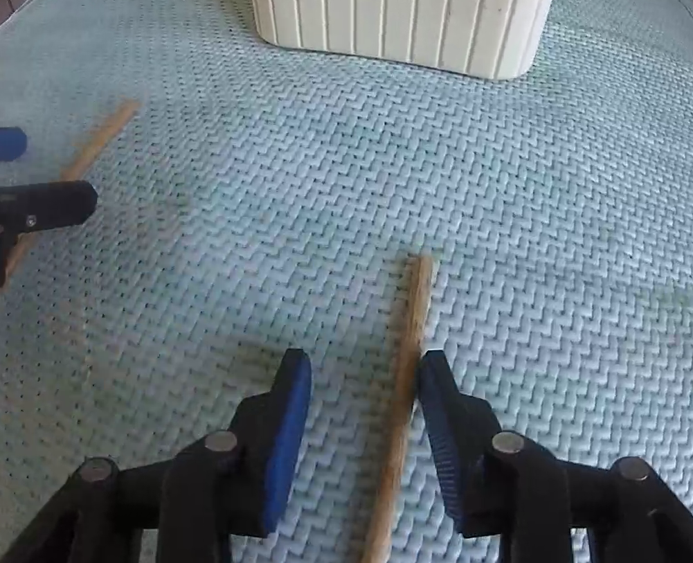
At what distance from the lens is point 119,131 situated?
0.600ft

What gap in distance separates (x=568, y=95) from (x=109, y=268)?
234mm

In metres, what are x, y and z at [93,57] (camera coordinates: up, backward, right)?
(0.148, -0.223, -0.175)

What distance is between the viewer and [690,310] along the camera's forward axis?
0.13 m

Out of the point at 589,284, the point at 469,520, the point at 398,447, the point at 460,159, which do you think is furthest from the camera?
the point at 460,159

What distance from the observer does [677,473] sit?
0.341ft

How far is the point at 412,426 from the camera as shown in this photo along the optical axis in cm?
12.1

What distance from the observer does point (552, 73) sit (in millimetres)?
201

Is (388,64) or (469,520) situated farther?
(388,64)

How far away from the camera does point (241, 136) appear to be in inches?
6.88

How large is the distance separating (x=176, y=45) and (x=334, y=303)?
0.655ft

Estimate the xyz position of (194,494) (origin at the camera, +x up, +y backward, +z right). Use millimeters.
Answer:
(-37, -63, -26)

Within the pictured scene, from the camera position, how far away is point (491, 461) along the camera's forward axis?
0.07 metres

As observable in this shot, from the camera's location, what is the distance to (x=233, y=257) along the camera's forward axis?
0.15 m

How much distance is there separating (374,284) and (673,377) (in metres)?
0.12

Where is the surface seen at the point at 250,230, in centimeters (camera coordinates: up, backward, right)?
(1.8, -15.3, -3.5)

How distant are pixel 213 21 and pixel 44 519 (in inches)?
11.01

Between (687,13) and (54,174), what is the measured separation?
1.901ft

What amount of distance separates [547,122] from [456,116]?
4.6 centimetres

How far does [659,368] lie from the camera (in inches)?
4.83

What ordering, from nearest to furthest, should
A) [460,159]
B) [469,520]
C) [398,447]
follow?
[469,520] < [398,447] < [460,159]

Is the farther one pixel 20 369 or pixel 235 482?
pixel 20 369

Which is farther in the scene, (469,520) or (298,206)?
(298,206)
